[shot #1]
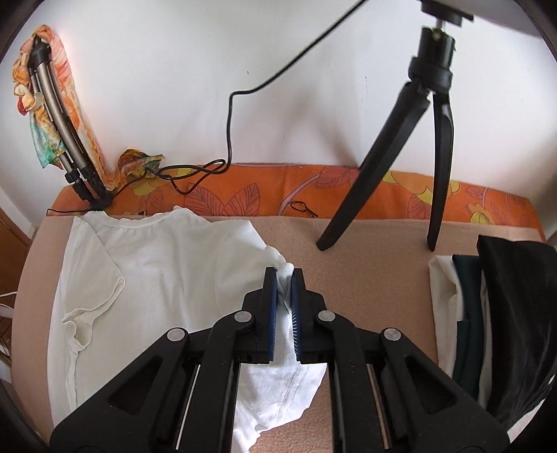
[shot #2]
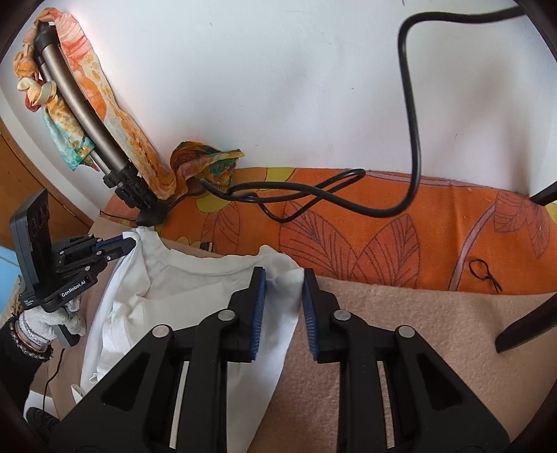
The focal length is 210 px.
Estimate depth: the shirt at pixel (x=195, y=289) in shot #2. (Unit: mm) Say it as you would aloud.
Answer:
one hundred forty-six millimetres
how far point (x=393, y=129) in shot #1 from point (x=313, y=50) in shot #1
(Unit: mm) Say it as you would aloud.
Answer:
one hundred sixteen millimetres
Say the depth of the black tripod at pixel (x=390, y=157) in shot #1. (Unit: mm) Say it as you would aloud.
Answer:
one hundred thirty-five millimetres
